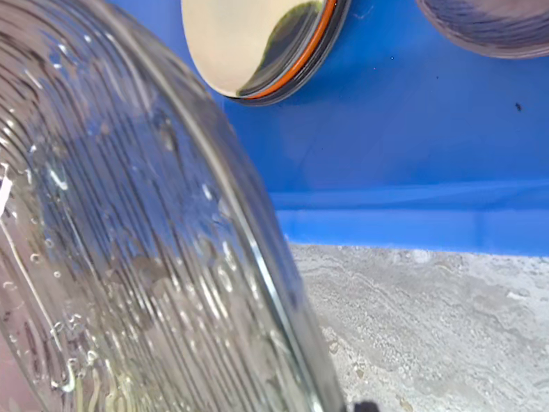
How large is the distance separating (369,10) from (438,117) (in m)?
0.074

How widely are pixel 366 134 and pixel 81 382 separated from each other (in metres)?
0.174

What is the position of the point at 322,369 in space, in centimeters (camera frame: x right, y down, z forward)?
(0.9, 2.7, 8.5)

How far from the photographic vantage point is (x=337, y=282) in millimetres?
298

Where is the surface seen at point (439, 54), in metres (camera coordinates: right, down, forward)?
(0.084, -0.072, 0.224)

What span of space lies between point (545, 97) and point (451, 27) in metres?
0.051

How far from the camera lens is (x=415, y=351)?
0.259 metres

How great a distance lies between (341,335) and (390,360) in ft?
0.119

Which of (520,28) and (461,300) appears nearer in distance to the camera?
(520,28)

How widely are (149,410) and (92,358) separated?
1.04 inches

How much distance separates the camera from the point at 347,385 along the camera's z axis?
0.298 m

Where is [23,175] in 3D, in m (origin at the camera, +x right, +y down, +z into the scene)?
(-0.073, -0.009, 0.153)

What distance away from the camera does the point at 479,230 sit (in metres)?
0.125

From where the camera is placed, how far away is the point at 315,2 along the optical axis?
23.1 cm

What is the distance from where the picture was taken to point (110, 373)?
15.9 cm

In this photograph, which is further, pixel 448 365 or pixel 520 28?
pixel 448 365

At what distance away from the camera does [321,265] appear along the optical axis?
0.307 m

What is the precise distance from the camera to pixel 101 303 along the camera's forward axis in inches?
5.96

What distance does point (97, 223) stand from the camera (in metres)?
0.138

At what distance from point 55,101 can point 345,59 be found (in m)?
0.182
